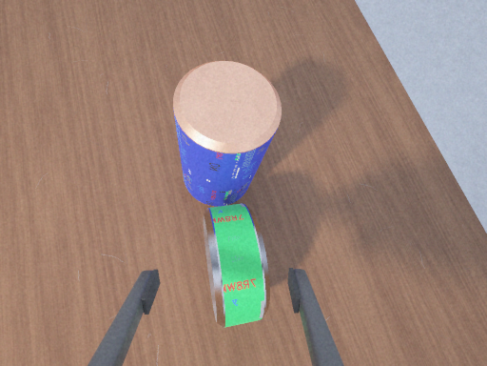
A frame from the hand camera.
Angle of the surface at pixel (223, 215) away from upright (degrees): 46
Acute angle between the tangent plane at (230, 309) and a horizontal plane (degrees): 45
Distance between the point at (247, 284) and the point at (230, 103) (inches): 4.3
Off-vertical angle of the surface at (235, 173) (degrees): 0
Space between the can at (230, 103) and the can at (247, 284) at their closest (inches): 0.4
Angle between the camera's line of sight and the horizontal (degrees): 68
